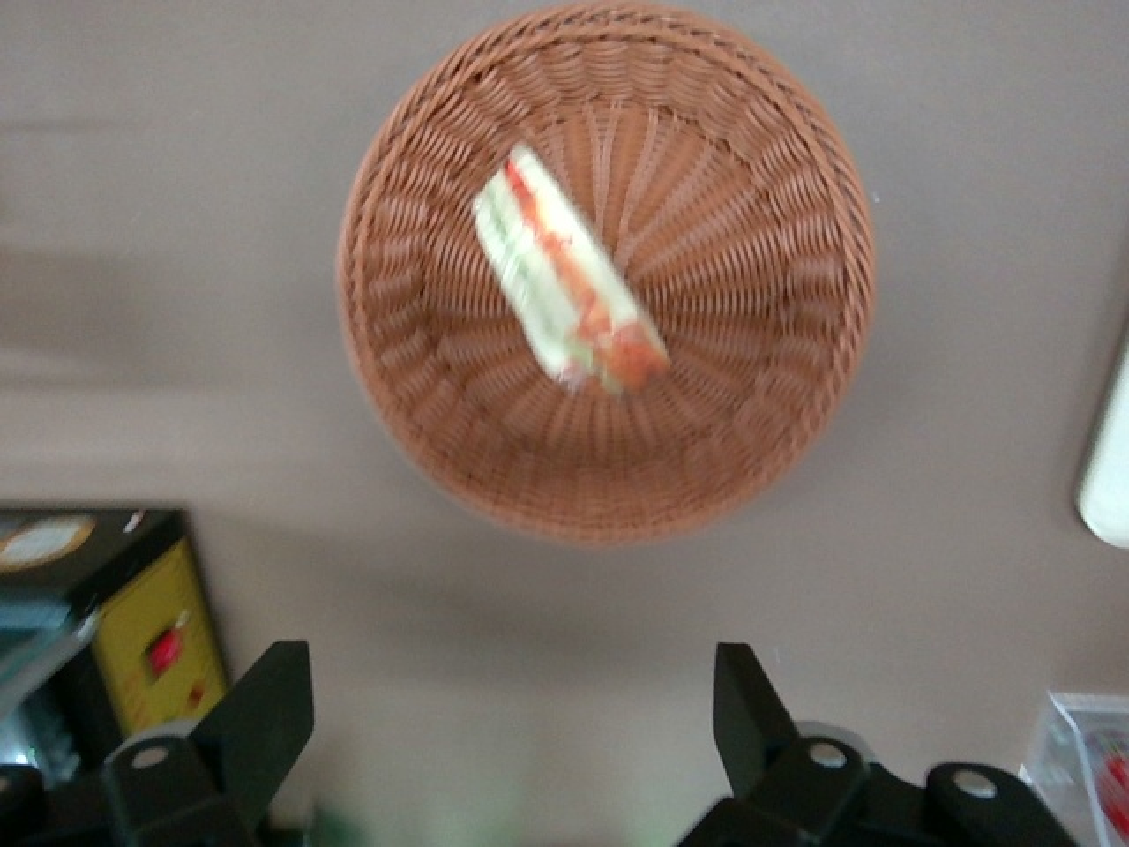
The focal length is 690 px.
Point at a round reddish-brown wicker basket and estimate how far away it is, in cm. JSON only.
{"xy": [711, 175], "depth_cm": 38.9}
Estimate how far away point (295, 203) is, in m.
0.42
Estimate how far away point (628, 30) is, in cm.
32.9
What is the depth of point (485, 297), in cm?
42.3
